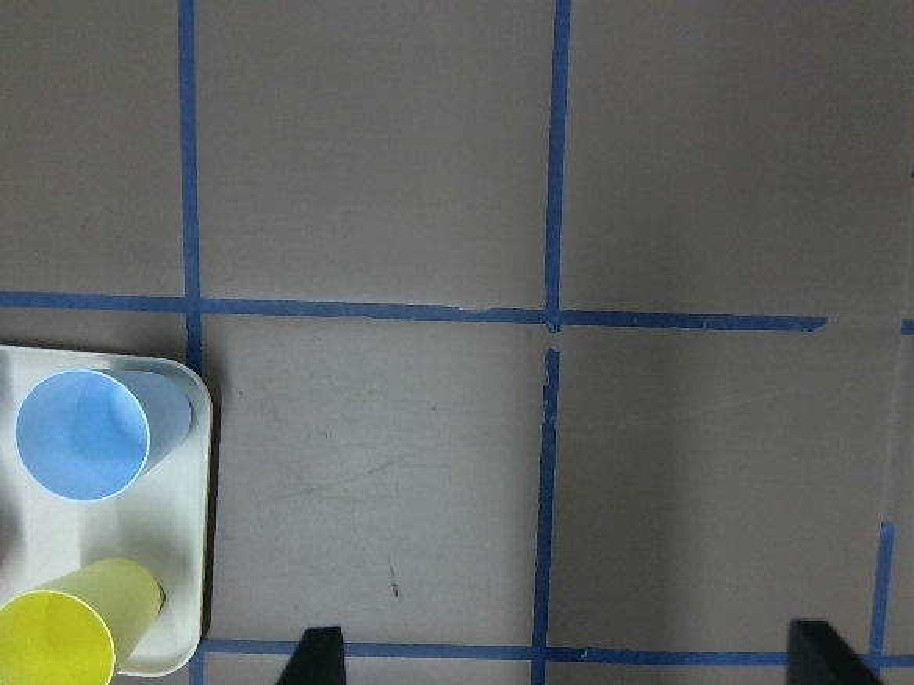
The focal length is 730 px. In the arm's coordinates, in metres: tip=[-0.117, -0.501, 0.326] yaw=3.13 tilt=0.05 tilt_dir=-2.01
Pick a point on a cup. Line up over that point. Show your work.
Cup: at (96, 429)
Going straight down, the gripper lands at: (517, 427)
Error right in the image: about -0.273 m
Error up in the image: about 0.008 m
Image right, in the arm's axes = (cos(yaw), sin(yaw)) = (cos(3.13), sin(3.13)) = (-1.000, 0.012)
Image up, in the arm's axes = (-sin(yaw), cos(yaw)) = (-0.012, -1.000)
Move = error right * image right + error up * image up = -0.273 * (-1.000, 0.012) + 0.008 * (-0.012, -1.000) = (0.273, -0.011) m
New position = tip + move = (-0.117, -0.501) + (0.273, -0.011) = (0.156, -0.512) m
Distance to move = sqrt(0.273^2 + (-0.011)^2) = 0.273 m
Lined up before the move (within 0.02 m)? 0.273 >= 0.02, so no
